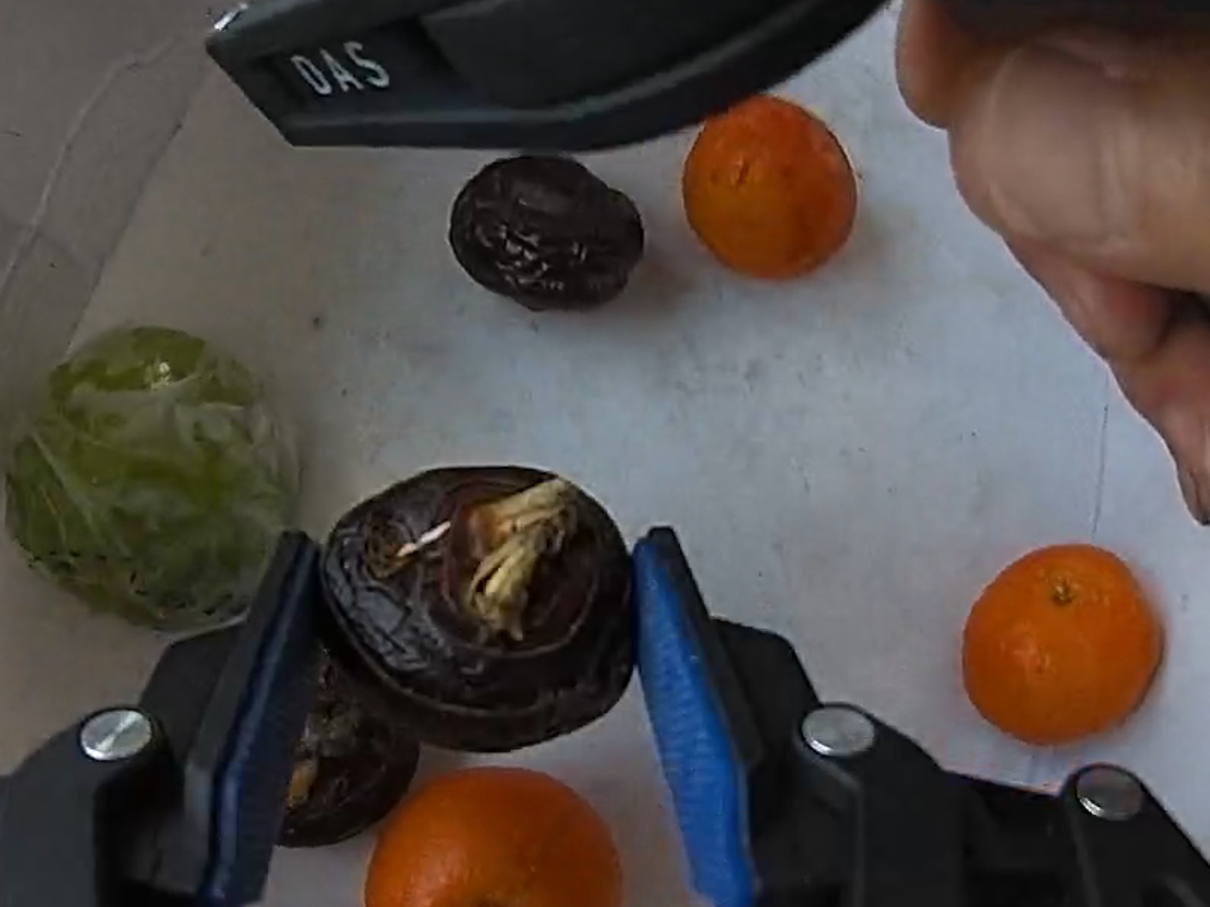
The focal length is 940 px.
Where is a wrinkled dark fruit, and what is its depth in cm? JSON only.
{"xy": [473, 586], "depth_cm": 10.6}
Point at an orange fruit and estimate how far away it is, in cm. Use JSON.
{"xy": [489, 872], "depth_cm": 12.6}
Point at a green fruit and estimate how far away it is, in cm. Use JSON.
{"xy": [153, 464], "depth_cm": 15.3}
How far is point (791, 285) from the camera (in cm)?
20.1
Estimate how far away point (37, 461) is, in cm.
15.3
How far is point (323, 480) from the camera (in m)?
0.185
